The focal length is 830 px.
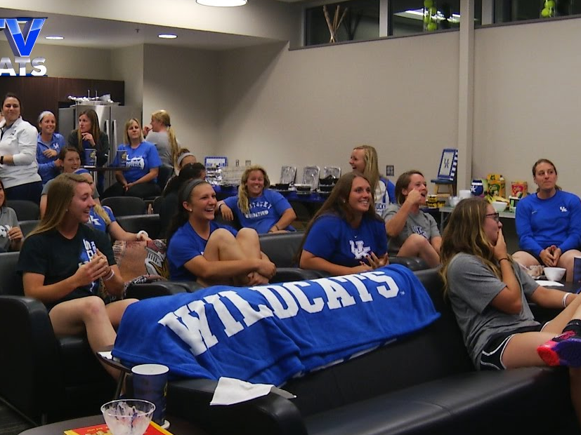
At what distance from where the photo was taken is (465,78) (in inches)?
351

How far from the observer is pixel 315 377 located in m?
3.24

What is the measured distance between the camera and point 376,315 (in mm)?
3566

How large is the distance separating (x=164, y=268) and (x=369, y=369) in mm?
1793

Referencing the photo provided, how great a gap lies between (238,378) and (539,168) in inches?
164

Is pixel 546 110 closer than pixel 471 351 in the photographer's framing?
No

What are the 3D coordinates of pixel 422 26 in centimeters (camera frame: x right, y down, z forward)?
(154, -223, 963)

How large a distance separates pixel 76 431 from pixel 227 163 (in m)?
10.1

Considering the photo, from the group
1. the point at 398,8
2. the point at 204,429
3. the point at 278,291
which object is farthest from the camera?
the point at 398,8

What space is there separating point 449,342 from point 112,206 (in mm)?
4299

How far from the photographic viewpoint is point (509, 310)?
3637 mm

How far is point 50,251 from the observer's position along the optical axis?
13.1 feet

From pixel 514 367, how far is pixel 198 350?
1432 mm

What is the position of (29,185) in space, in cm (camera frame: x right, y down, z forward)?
(-238, -29, 753)

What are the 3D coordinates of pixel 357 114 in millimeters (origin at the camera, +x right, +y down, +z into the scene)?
(839, -1280, 10268)

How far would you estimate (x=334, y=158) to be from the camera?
1064 centimetres

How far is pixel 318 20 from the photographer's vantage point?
10919 mm

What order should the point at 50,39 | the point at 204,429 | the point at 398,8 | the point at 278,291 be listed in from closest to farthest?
the point at 204,429, the point at 278,291, the point at 398,8, the point at 50,39

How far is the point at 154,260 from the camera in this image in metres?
4.83

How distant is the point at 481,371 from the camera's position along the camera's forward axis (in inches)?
140

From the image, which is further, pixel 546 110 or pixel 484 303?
pixel 546 110

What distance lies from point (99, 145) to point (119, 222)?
3.11 m

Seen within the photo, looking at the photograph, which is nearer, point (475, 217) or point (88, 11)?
point (475, 217)
